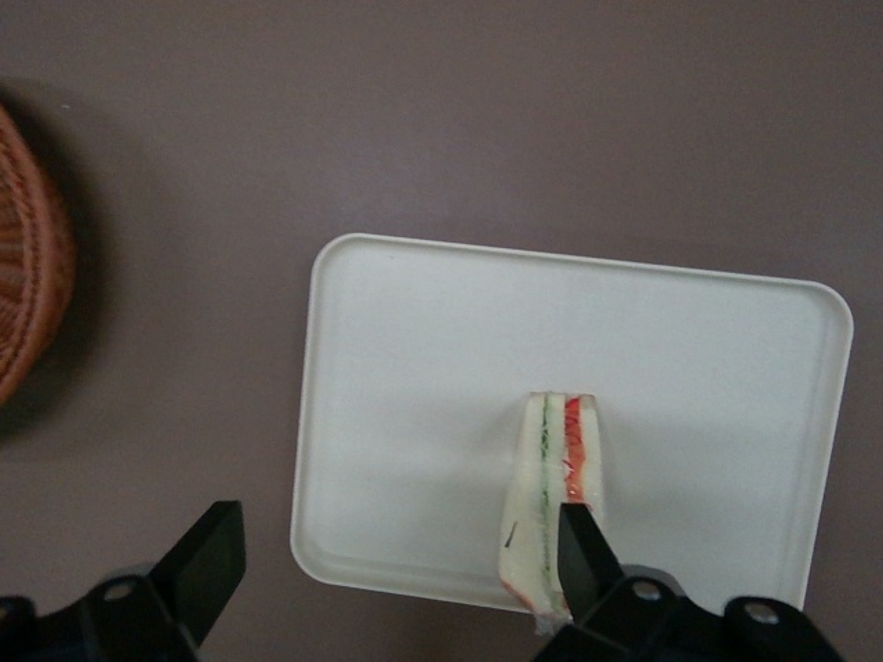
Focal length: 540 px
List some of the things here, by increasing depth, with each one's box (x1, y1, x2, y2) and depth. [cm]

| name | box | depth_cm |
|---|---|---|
| brown wicker basket | [0, 108, 76, 403] | 35.1 |
| white tray | [291, 234, 853, 611] | 38.0 |

